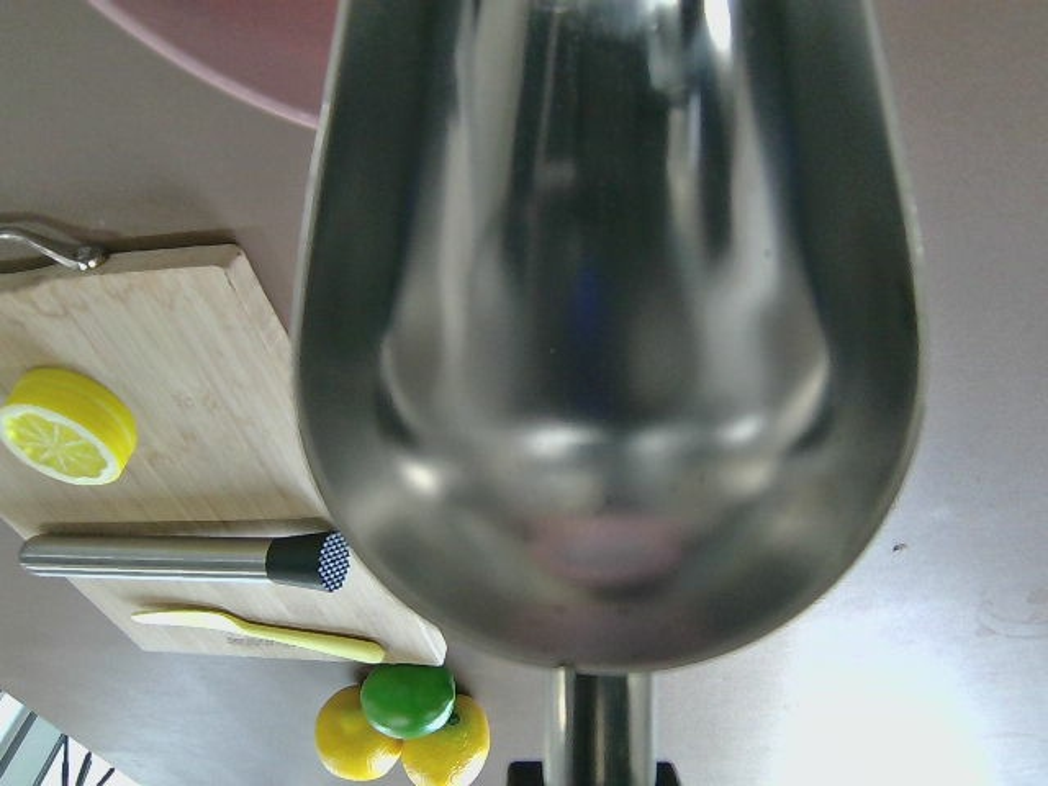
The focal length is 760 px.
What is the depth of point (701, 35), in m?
0.145
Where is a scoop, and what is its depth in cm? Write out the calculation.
Location: (609, 343)
Opposite edges: (297, 337), (917, 337)
Span in pixels = 917 − 297 = 620 px
True span ≈ 11.8 cm
Distance = focal length × true span / span in pixels = 760 × 11.8 / 620 = 14.5 cm
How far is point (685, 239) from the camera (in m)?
0.139
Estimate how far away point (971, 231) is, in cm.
25.6
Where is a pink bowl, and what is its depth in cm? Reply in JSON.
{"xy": [259, 49], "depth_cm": 16.1}
